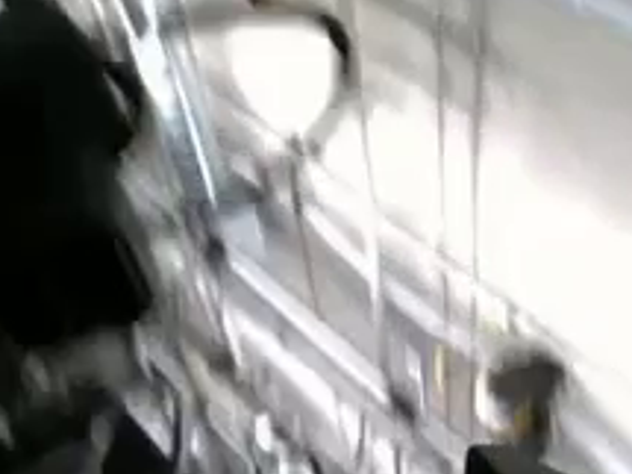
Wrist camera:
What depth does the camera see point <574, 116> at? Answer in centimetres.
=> ~327.3 centimetres
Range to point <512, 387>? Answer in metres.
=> ~4.223 metres
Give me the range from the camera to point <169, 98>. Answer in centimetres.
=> ~494.4 centimetres
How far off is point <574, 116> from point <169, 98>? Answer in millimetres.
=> ~2343 millimetres
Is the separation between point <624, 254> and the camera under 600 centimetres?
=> Yes
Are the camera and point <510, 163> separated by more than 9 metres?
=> No
